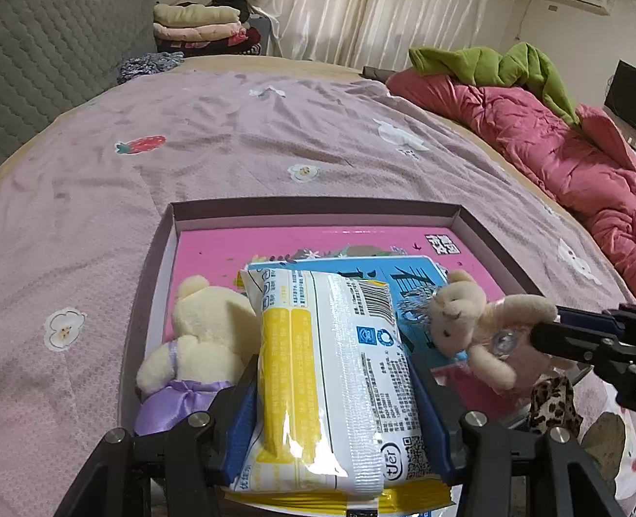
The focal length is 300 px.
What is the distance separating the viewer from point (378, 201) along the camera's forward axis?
0.286 metres

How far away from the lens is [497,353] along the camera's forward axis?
0.474ft

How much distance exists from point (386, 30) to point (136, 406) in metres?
2.997

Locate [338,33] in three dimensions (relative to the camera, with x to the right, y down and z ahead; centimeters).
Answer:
(13.3, -198.7, 208.1)

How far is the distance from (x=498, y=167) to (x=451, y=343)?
56.7 cm

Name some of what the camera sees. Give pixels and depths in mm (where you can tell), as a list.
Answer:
- pink quilt [610, 186]
- green cloth [503, 64]: 731 mm
- purple dress [182, 405]: 106 mm
- lilac bedsheet [245, 137]: 370 mm
- grey quilted headboard [26, 64]
- shallow box tray [313, 208]: 272 mm

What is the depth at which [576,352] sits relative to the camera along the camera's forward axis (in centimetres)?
10.5

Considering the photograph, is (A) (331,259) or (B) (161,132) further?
(B) (161,132)

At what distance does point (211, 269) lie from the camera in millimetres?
218

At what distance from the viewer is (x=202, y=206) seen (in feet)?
0.797

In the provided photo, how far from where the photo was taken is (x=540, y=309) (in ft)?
0.426

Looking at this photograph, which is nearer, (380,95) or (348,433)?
(348,433)

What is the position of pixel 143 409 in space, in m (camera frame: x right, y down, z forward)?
(-0.078, 0.063, 0.102)

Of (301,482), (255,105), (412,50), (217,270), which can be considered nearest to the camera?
(301,482)

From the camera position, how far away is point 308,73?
39.09 inches

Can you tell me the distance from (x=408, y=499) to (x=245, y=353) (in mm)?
98

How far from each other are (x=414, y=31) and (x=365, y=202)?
290.2cm

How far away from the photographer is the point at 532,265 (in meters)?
0.298
